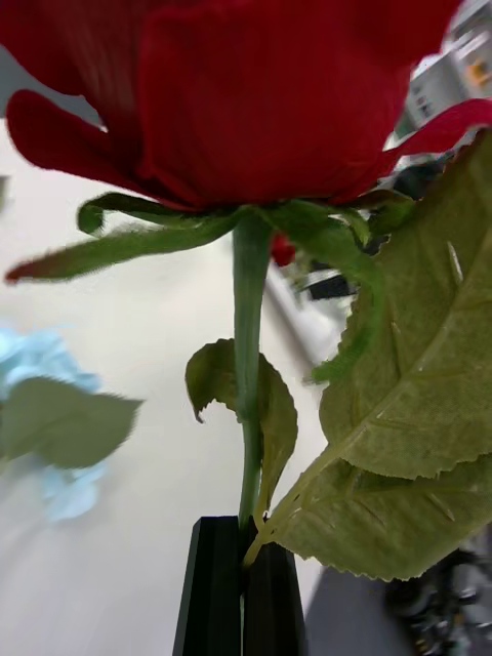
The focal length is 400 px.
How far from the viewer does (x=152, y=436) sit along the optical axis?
0.454m

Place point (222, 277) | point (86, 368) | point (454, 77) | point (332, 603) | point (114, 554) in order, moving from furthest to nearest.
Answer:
point (454, 77)
point (332, 603)
point (222, 277)
point (86, 368)
point (114, 554)

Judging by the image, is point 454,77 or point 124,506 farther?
point 454,77

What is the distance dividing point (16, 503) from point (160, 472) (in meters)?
0.149

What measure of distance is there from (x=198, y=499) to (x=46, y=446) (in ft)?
0.685

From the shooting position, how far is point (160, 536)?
414mm

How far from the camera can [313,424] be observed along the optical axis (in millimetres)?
706

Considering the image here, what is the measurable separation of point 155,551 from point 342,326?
67.3 centimetres

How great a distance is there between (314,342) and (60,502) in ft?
1.670

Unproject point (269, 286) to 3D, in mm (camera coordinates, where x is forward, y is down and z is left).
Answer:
(775, -80, -49)

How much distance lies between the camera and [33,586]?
12.50 inches

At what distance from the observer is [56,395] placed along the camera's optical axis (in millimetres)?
295

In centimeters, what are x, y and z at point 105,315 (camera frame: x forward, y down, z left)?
(47.0, -1.5, 16.2)

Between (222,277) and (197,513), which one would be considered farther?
(222,277)

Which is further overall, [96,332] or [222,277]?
[222,277]

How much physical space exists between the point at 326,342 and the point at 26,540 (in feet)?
2.139

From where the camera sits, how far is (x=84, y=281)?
0.469 metres

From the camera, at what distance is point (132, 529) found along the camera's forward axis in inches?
15.55

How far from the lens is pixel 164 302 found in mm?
552

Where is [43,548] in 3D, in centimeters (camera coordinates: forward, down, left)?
(33.3, 18.5, 16.8)

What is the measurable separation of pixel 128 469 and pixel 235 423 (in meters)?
0.181

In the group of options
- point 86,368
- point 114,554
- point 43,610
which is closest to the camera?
point 43,610

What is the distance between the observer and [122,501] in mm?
399
